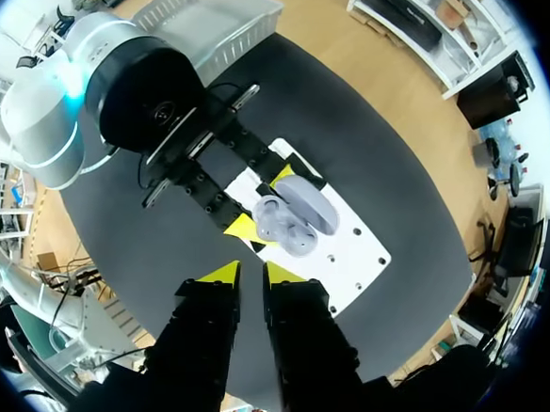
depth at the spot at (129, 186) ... 12.0 in.
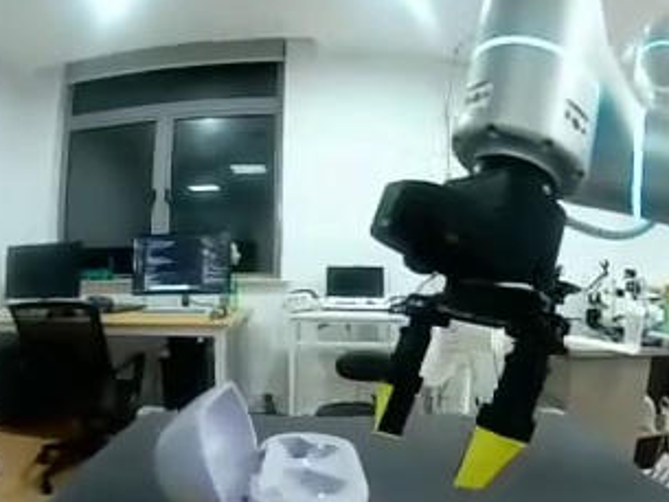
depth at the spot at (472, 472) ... 8.4 in.
